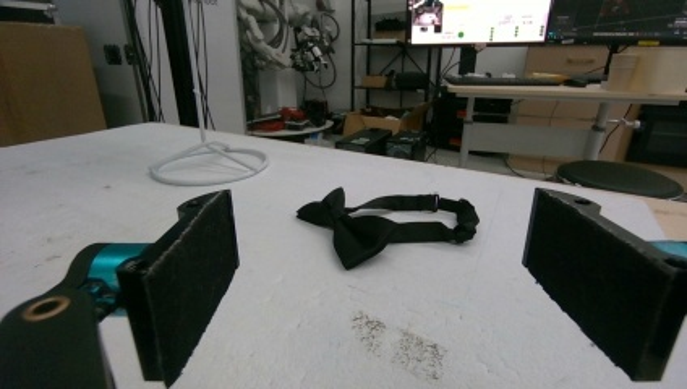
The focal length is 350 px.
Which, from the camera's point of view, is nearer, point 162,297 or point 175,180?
point 162,297

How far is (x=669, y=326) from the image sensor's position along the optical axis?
62 mm

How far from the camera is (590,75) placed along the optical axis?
152.8 centimetres

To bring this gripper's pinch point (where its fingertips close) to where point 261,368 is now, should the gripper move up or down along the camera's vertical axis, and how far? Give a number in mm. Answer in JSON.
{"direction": "down", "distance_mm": 74}

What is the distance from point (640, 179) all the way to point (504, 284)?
1153 mm

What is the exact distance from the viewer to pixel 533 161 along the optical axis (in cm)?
257.6

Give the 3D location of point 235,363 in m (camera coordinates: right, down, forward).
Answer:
(-0.051, 0.080, 0.164)

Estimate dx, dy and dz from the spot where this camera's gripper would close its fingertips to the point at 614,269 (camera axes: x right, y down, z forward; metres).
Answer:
(0.045, 0.009, -0.043)

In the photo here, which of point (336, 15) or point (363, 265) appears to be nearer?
point (363, 265)

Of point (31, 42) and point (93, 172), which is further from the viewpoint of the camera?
point (31, 42)

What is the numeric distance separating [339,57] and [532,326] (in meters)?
3.64

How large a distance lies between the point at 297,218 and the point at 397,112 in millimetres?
2765

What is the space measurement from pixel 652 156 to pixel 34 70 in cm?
336.8

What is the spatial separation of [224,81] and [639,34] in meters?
2.27

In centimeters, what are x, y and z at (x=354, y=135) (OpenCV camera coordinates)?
(5.3, -30.7, 186.8)

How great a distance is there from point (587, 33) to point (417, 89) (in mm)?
1692

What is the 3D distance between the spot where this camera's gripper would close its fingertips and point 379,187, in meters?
0.26

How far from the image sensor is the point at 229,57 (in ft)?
8.02

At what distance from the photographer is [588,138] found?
1.66 meters

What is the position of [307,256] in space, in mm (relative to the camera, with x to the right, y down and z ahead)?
(-26, 45, 250)

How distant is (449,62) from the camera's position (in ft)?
10.21

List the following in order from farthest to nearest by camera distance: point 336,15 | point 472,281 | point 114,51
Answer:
point 336,15, point 114,51, point 472,281

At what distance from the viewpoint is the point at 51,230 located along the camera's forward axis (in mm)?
283

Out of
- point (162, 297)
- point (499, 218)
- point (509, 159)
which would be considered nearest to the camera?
point (162, 297)

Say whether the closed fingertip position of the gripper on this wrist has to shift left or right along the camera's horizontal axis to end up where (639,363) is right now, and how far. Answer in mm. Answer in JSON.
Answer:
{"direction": "right", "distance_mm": 46}

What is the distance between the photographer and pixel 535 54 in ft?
7.21

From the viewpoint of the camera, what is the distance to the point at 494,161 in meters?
2.73
